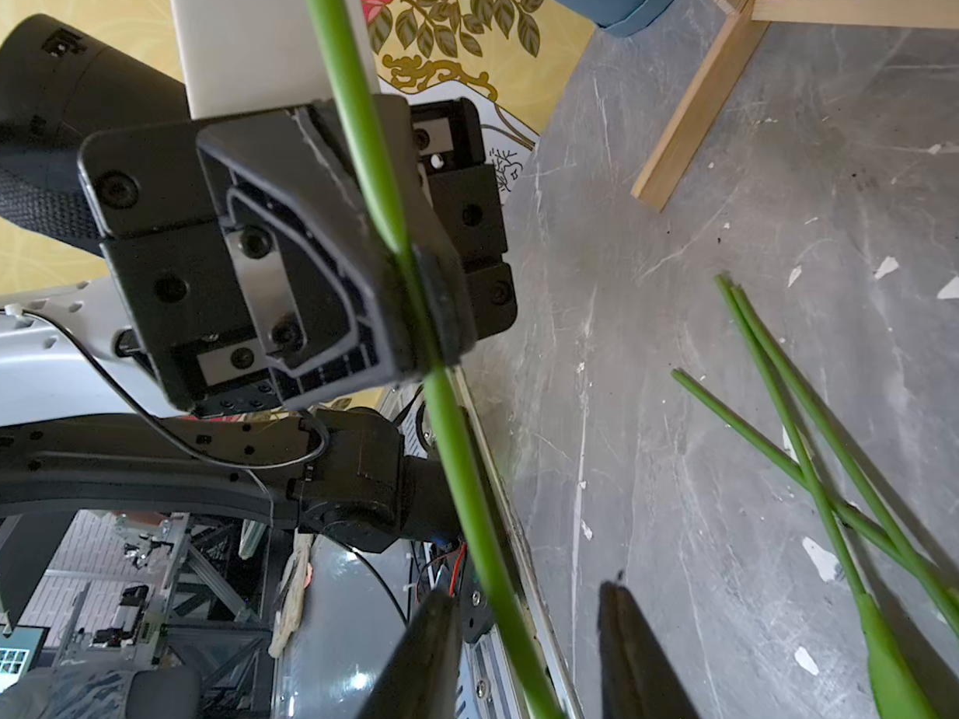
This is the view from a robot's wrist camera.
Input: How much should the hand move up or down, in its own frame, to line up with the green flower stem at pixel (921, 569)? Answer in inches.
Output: 2.9 inches down
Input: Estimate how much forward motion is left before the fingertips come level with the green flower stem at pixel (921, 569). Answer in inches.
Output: 2.7 inches
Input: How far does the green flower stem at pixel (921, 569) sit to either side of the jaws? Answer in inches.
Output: 5.7 inches to the right
